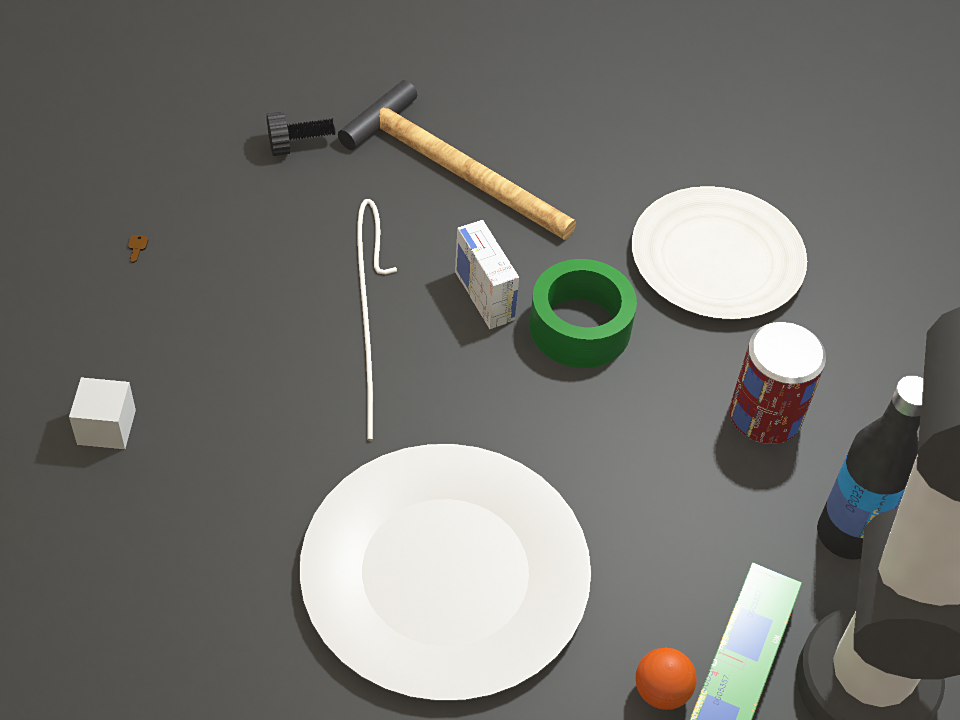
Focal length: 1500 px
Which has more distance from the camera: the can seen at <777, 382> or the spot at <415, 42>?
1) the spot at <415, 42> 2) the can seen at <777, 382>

1)

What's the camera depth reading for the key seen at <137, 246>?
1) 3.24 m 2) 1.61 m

2)

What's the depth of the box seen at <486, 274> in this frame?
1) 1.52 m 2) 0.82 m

1)

